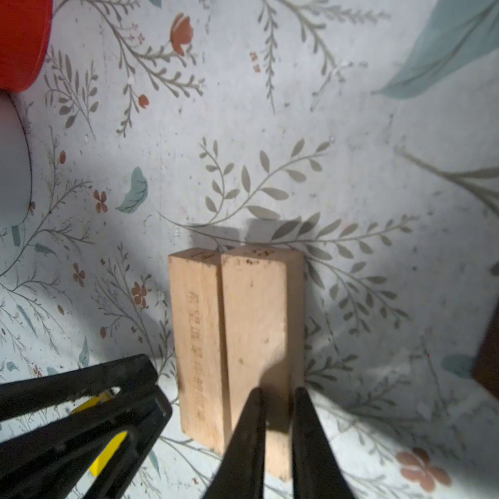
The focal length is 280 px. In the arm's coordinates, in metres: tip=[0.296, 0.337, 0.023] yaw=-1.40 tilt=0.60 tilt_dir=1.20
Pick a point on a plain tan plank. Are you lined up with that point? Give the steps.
Plain tan plank: pixel (262, 272)
Going straight down, the gripper lands at: (276, 404)
Gap right in the image: about -0.003 m
Gap up in the image: about 0.043 m
Image right, in the arm's axes = (cos(yaw), sin(yaw)) = (cos(-1.40), sin(-1.40)) = (0.170, -0.985)
Image up, in the arm's axes = (-sin(yaw), cos(yaw)) = (0.985, 0.170)
Move = gap right * image right + gap up * image up = -0.003 * (0.170, -0.985) + 0.043 * (0.985, 0.170) = (0.042, 0.010) m
Target = tip + move = (0.296, 0.337) + (0.042, 0.010) = (0.338, 0.347) m
Length of the move = sqrt(0.042^2 + 0.010^2) = 0.043 m
Lined up (within 0.02 m)? 0.043 >= 0.02, so no
